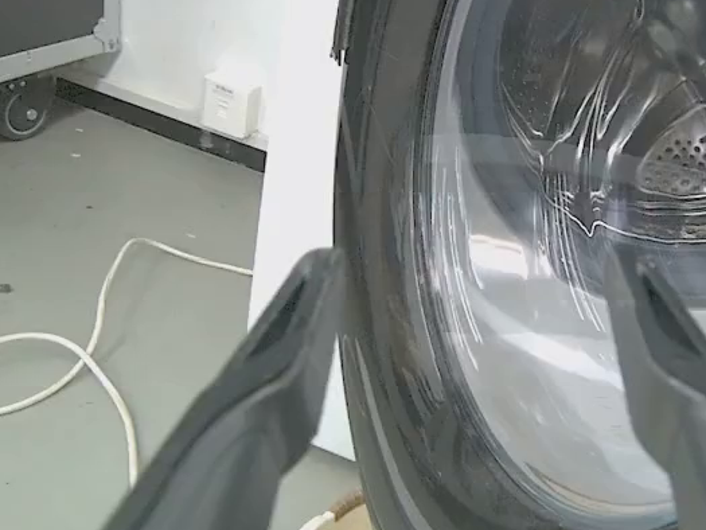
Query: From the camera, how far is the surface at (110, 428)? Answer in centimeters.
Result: It's about 74.5 cm away.
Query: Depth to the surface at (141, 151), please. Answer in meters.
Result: Its depth is about 1.280 m.
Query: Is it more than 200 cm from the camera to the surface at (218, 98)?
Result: No
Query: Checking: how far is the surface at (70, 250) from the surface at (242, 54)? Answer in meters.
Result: Somewhere around 0.441 m.
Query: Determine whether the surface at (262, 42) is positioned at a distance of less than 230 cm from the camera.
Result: Yes
